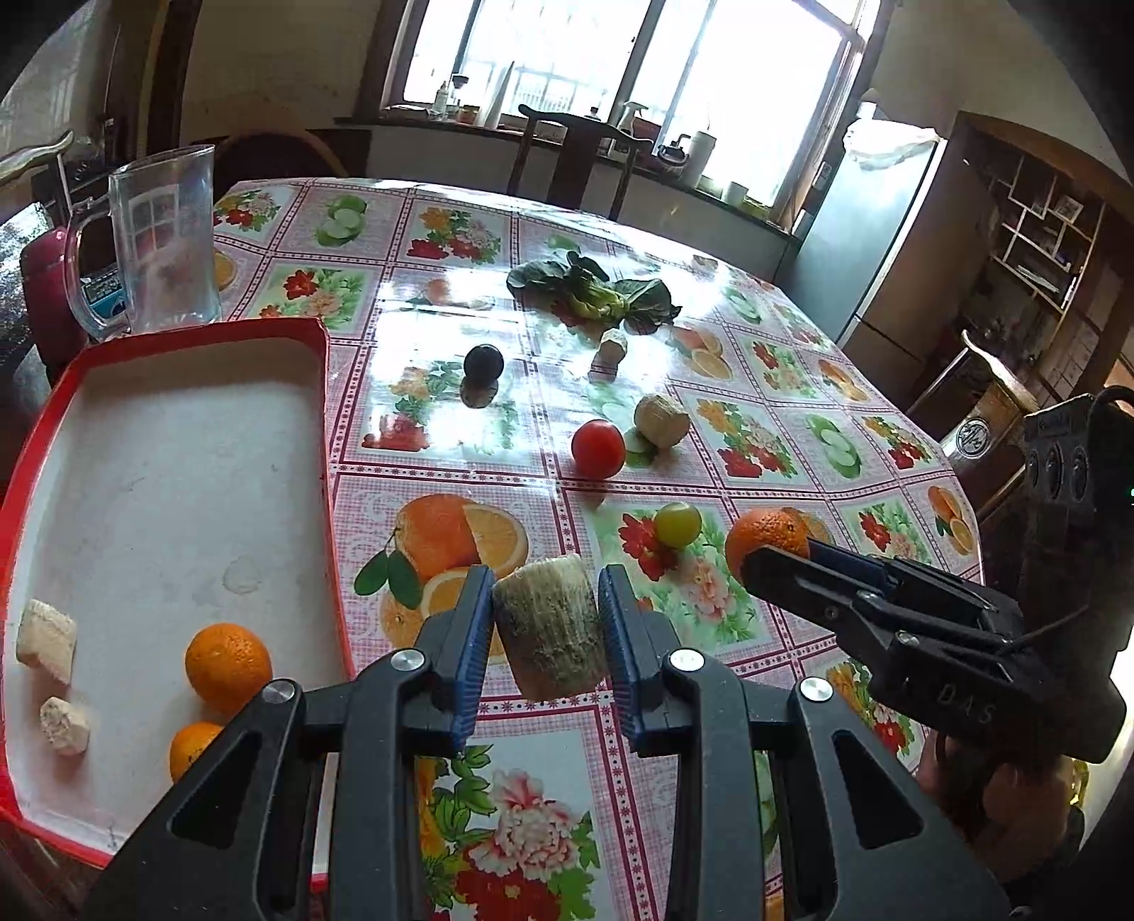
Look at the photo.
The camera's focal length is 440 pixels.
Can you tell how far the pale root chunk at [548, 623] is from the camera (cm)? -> about 10.2 cm
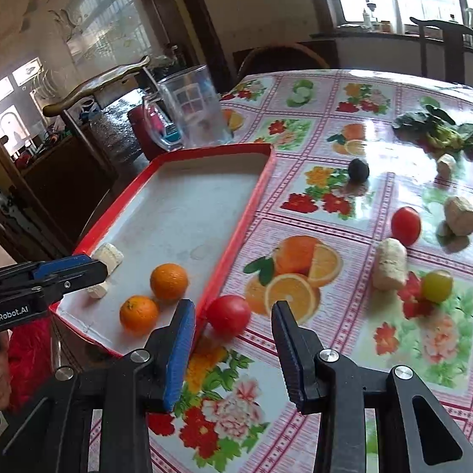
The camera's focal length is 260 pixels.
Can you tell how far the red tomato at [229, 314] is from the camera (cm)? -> about 18.1 cm
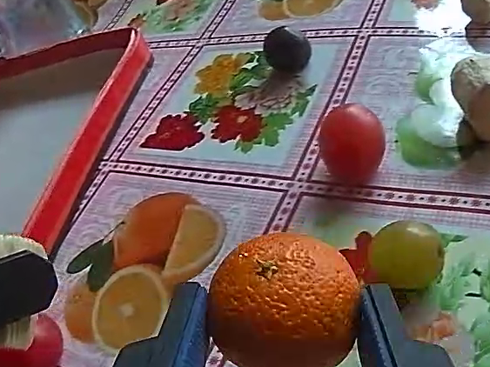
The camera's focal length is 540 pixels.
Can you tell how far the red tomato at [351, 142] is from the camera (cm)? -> about 22.5 cm
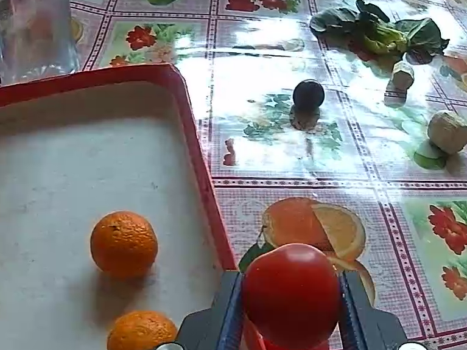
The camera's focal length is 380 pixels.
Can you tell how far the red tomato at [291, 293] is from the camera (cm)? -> about 10.5 cm
